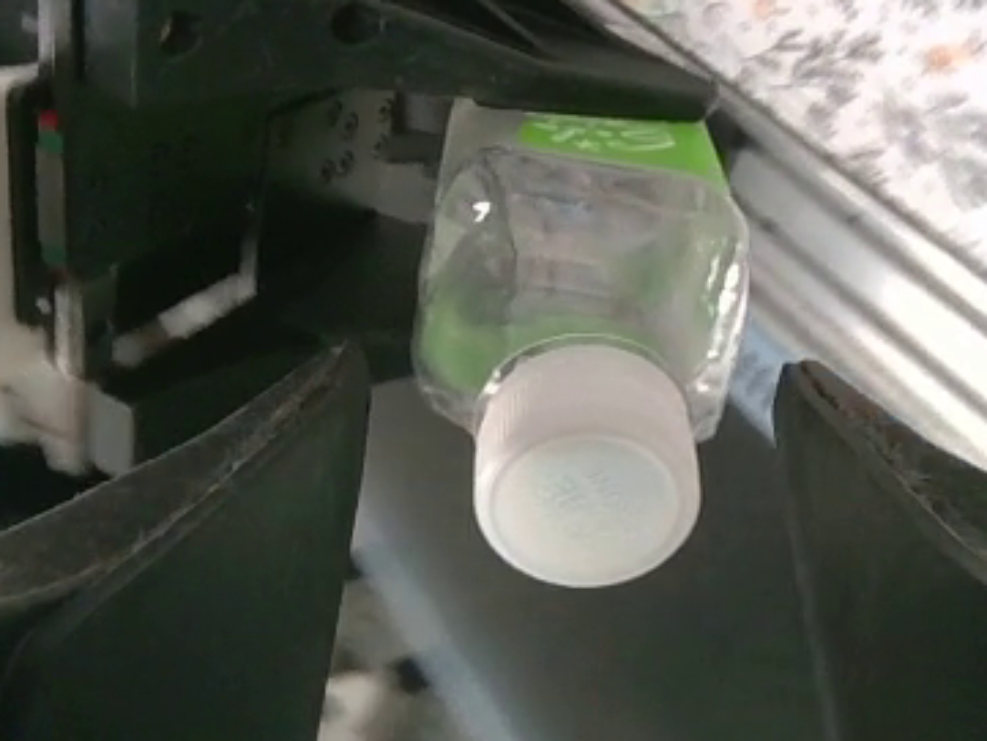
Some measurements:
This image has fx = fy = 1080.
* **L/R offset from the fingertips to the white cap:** 0.1 inches right.
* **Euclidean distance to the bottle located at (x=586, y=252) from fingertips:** 1.1 inches.
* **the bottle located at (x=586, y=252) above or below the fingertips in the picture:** Above.
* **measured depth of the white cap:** 5.7 inches.
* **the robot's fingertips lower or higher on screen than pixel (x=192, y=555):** Higher.
